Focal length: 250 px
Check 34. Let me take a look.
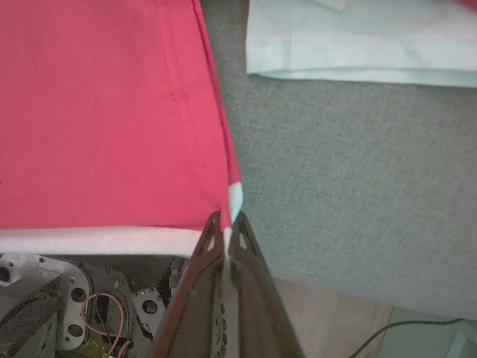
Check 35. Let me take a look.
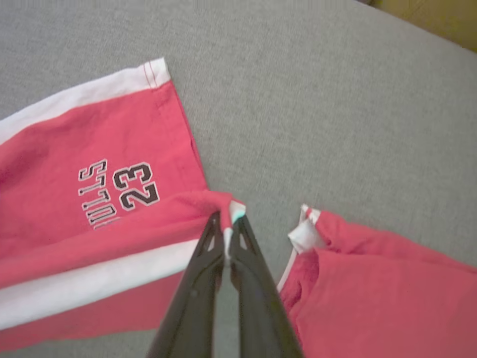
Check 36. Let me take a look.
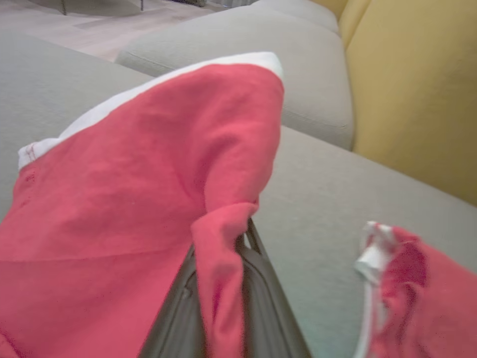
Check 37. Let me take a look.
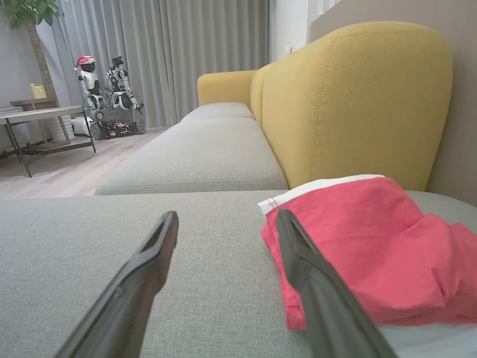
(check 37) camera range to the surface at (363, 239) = 218 mm
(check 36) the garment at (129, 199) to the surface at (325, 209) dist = 178 mm
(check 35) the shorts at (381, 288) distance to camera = 172 mm
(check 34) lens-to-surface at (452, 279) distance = 179 mm
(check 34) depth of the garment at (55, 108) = 143 mm
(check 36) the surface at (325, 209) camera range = 226 mm
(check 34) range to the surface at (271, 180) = 161 mm
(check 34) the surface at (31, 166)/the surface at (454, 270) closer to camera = the surface at (31, 166)
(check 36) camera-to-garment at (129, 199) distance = 100 mm
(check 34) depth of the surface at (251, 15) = 130 mm
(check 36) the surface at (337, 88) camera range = 635 mm
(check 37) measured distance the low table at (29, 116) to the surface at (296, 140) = 2056 mm
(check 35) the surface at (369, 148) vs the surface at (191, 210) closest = the surface at (191, 210)
